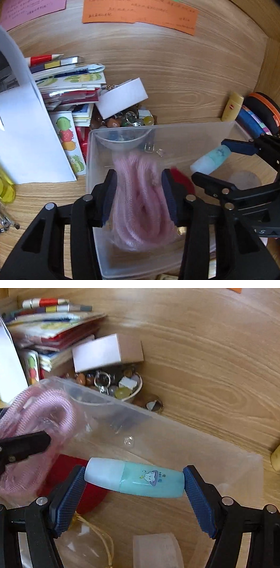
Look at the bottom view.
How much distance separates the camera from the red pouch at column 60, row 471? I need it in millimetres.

162 millimetres

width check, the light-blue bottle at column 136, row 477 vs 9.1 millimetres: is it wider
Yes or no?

yes

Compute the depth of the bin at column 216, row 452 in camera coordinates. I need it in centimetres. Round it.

14 centimetres

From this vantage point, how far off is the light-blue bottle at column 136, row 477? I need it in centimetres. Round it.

11 centimetres

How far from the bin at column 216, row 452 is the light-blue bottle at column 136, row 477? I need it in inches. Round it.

3 inches

